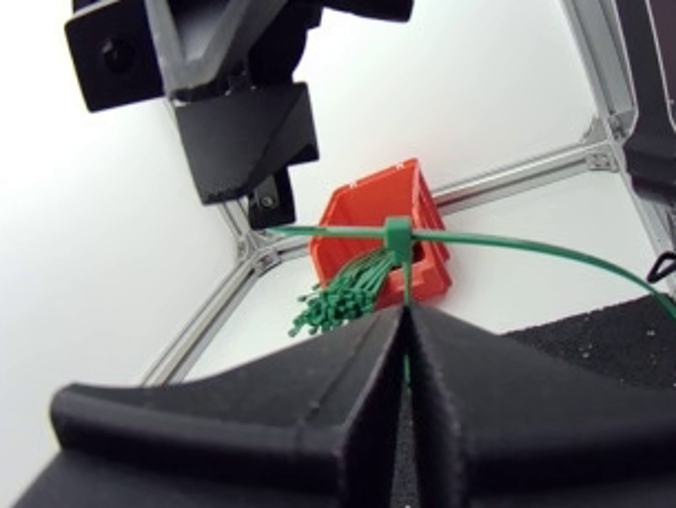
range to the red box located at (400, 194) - 0.75 meters.
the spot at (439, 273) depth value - 0.60 meters.
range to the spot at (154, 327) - 0.79 meters.
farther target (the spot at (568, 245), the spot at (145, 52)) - The spot at (568, 245).
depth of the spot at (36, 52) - 0.66 meters.
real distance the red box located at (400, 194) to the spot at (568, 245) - 0.27 meters.
